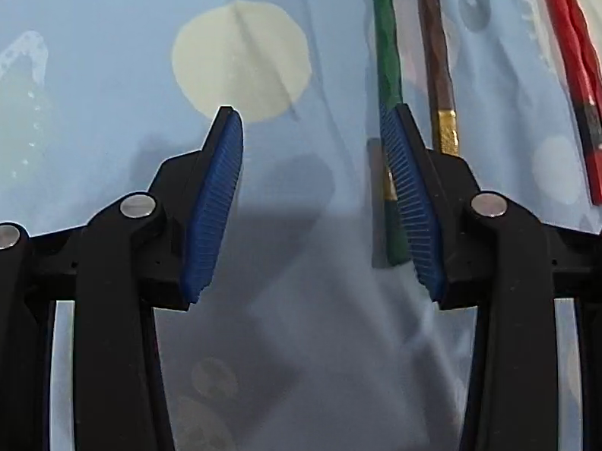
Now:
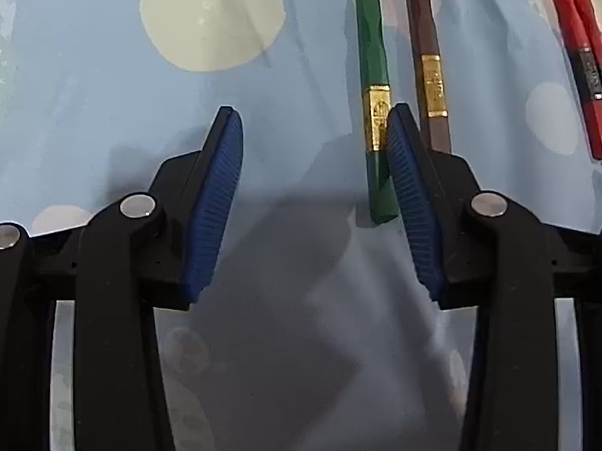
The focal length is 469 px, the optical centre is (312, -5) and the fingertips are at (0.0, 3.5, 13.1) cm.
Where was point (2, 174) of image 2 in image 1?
[37, 214]
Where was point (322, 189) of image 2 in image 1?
[340, 232]
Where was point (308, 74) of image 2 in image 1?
[331, 126]
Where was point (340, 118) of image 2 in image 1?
[360, 167]
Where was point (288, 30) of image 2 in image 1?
[313, 85]
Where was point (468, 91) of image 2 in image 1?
[480, 144]
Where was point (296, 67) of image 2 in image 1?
[321, 120]
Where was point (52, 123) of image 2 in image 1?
[86, 168]
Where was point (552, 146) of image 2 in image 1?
[556, 195]
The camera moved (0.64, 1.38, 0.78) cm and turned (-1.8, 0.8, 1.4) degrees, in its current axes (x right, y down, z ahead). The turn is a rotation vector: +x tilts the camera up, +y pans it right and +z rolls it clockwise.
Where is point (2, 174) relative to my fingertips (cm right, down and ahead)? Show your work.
Match in image 1: (37, 214)
Lens distortion: too large to triangulate
Depth by eye ≈ 11.1 cm
Right of the camera ≈ -9.3 cm
Down from the camera ≈ 5.4 cm
Offset = (right, down, depth) - fingertips = (-9.3, 5.4, 11.1) - (0.0, 3.5, 13.1) = (-9.3, 1.9, -2.0) cm
Would closing now pinch that exact spot? no
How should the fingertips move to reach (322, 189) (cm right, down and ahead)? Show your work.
Match in image 1: (340, 232)
Lens distortion: too large to triangulate
Depth by eye ≈ 12.3 cm
Right of the camera ≈ 0.3 cm
Down from the camera ≈ 5.4 cm
Offset = (right, down, depth) - fingertips = (0.3, 5.4, 12.3) - (0.0, 3.5, 13.1) = (0.3, 1.9, -0.8) cm
Would closing now pinch that exact spot? maybe
